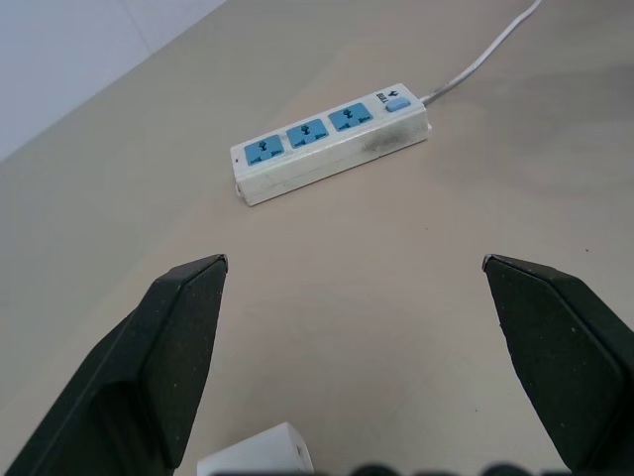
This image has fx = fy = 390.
Distance from camera: which is greater, pixel <446, 62> or pixel <399, 154>?
=> Pixel <446, 62>.
From the camera's point of view, is pixel <414, 120> or pixel <349, 408> farther away?
=> Pixel <414, 120>.
Depth-wise, pixel <468, 117> or pixel <171, 414>: which comes first?
=> Pixel <171, 414>.
